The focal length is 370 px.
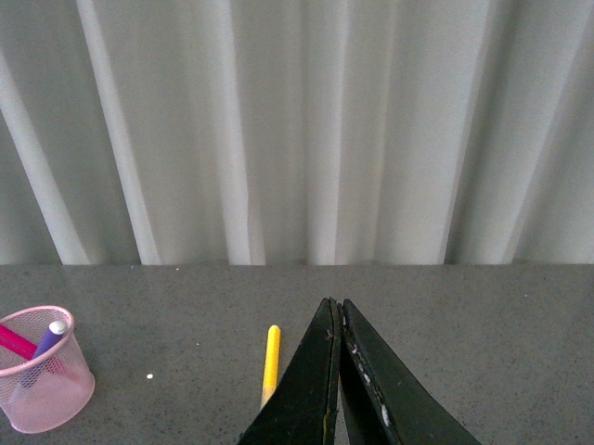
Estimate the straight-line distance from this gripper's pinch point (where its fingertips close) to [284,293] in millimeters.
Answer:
487

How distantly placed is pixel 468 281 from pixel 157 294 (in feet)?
1.639

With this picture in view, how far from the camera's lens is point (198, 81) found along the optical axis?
53.2 centimetres

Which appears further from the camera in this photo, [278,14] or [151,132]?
[151,132]

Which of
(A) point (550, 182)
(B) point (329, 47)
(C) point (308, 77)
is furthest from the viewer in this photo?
(A) point (550, 182)

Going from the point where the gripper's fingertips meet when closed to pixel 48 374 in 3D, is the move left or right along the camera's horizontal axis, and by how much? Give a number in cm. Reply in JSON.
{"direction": "left", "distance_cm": 24.6}

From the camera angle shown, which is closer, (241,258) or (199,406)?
(199,406)

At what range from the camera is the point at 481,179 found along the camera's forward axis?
599 mm

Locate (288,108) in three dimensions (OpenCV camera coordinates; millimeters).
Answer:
(-14, -180, 559)

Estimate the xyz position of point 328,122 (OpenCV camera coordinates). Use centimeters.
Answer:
(4.5, -15.3, 54.0)

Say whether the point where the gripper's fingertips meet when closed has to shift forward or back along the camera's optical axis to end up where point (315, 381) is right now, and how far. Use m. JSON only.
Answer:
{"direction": "back", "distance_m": 0.033}

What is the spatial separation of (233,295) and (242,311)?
0.045 m

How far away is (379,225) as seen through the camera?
652 mm

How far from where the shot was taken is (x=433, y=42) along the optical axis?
48.8 cm

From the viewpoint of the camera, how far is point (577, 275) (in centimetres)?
60.9

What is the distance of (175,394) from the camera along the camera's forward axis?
0.415 meters

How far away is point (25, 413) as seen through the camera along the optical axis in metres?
0.354

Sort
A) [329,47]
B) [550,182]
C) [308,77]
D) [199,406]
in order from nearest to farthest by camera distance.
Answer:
[199,406] → [329,47] → [308,77] → [550,182]

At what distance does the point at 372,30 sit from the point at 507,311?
438 mm

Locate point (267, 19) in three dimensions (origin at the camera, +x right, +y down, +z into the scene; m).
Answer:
(-0.040, -0.278, 0.492)

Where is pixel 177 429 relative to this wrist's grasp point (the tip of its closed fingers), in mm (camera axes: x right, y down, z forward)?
(-131, 187, 277)

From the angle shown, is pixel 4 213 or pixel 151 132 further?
pixel 4 213

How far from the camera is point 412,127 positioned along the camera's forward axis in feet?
1.809

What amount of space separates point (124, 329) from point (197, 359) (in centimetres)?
12.7

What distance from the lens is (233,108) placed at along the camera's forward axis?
1.706 ft

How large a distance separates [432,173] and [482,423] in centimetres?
34.6

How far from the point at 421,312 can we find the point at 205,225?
15.32 inches
